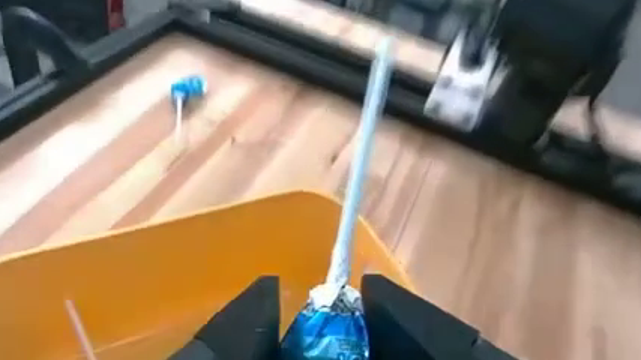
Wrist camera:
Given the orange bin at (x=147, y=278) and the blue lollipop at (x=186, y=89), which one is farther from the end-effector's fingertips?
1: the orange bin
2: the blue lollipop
2

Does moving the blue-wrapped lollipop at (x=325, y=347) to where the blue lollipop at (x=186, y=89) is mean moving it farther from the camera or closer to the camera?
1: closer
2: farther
2

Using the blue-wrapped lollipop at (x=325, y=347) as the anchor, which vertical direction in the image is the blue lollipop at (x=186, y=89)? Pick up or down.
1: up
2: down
1

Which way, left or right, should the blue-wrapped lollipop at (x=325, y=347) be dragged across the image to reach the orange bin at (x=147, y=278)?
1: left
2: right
1

